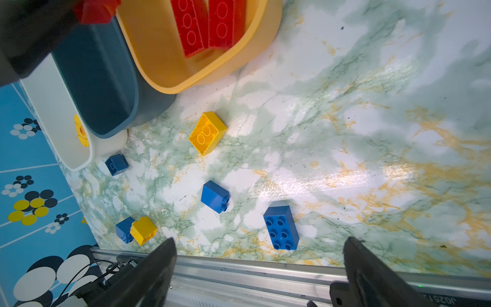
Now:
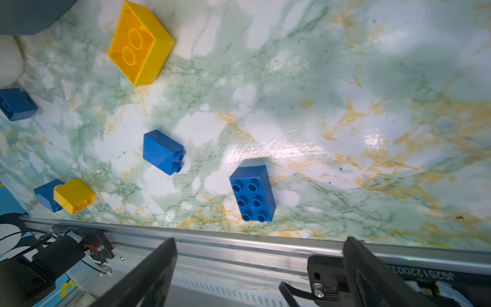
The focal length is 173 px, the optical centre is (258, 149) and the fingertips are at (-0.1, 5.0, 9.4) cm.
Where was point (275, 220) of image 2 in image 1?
[299, 249]
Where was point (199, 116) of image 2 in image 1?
[241, 171]
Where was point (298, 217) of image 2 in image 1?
[317, 247]
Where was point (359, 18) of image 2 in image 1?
[339, 116]
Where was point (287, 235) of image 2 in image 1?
[310, 263]
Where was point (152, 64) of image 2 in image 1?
[214, 142]
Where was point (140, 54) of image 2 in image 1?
[208, 138]
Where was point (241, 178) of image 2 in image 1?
[271, 215]
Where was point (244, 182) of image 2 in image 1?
[274, 218]
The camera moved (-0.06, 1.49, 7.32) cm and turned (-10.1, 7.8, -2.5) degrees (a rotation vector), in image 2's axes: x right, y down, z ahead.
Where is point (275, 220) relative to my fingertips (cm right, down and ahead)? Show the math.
In image 1: (299, 249)
Lens distortion: small
Without the rotation = (299, 249) rotated by (10.1, -7.8, 2.5) degrees = (269, 211)
Shift in y = 211 - 220 = -9 px, too small to triangulate
Estimated depth: about 18.8 cm
Right of the camera: about 1.9 cm
Down from the camera: about 7.2 cm
From the fingertips = (right, down, depth) - fingertips = (1.9, 7.2, 18.8) - (-0.1, 5.0, 9.4) = (2.0, 2.2, 9.4) cm
If I closed now, would that point be between the fingertips? no
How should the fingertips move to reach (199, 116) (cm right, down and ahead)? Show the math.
In image 1: (241, 171)
Lens distortion: small, but non-square pixels can throw off triangulation
Estimated depth: about 16.7 cm
Right of the camera: about -5.7 cm
Down from the camera: about -3.0 cm
From the fingertips = (right, down, depth) - fingertips = (-5.7, -3.0, 16.7) - (-0.1, 5.0, 9.4) = (-5.6, -8.0, 7.3) cm
If I closed now, would that point be between the fingertips? no
